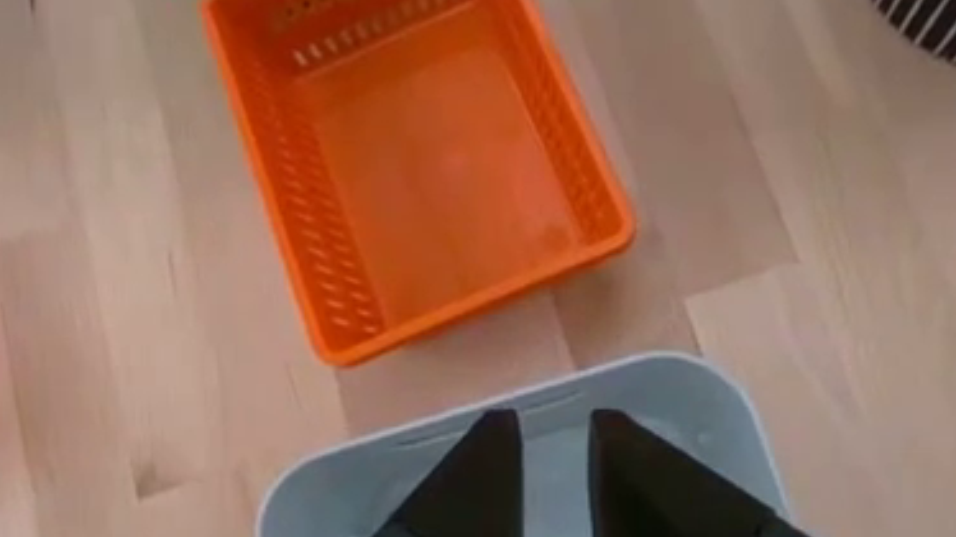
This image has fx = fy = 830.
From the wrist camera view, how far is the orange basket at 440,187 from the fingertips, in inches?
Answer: Approx. 9.2 inches.
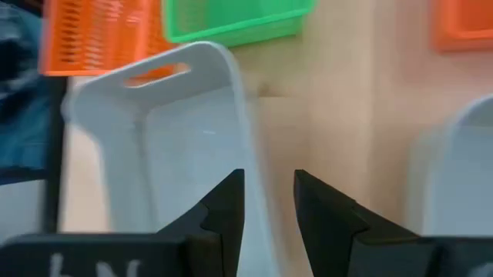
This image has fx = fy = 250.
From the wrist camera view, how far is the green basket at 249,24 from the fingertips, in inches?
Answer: Approx. 4.6 inches.
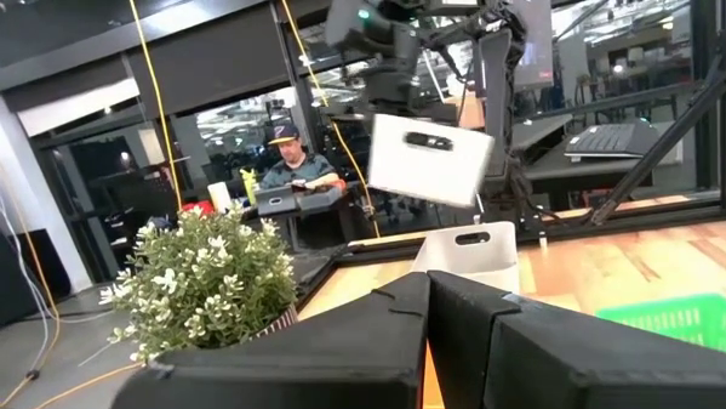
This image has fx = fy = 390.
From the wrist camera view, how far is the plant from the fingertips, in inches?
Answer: Approx. 11.4 inches.
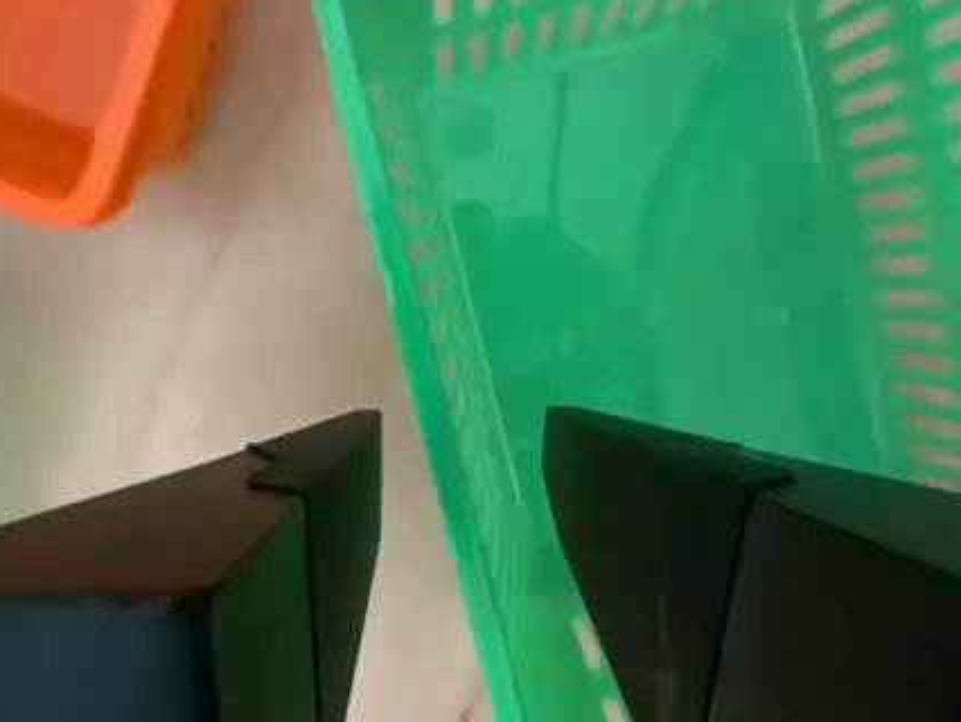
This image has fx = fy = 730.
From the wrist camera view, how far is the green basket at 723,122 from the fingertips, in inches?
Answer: Approx. 4.5 inches.
